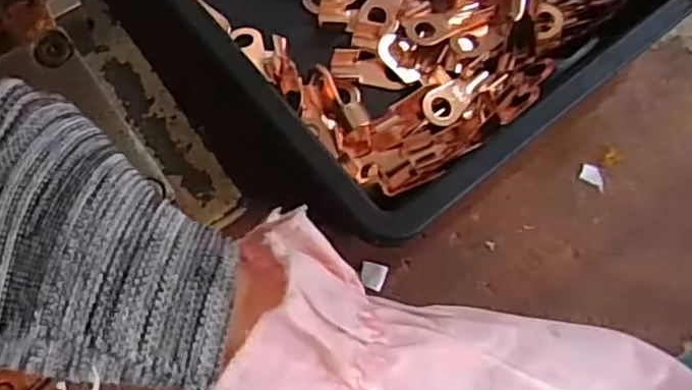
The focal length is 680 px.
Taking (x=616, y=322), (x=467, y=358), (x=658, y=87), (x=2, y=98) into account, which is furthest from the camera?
(x=658, y=87)

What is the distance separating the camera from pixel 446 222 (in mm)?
348

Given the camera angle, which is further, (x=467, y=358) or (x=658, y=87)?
(x=658, y=87)

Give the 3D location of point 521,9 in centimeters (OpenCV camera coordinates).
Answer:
(8.6, -9.4, 36.2)

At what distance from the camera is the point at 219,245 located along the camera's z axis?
180mm

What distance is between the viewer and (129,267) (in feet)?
0.52

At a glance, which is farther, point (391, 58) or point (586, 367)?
point (391, 58)

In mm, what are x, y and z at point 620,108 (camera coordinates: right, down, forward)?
(138, -46, 381)

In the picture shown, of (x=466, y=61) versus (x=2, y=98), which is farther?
(x=466, y=61)

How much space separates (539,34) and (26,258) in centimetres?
29.9

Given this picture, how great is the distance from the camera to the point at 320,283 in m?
0.19

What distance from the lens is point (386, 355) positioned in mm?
185

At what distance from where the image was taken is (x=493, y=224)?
351 millimetres

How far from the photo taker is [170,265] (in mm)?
166

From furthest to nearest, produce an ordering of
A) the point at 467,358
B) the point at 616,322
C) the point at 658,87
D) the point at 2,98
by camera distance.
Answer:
the point at 658,87, the point at 616,322, the point at 467,358, the point at 2,98

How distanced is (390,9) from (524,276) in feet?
0.49

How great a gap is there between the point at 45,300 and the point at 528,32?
0.954 ft

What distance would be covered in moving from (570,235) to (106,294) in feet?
0.83

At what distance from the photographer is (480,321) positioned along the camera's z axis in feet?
0.68

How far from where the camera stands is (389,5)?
0.36 metres

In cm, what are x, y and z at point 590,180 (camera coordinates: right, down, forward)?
(11.8, -0.8, 36.5)

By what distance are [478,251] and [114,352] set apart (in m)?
0.22
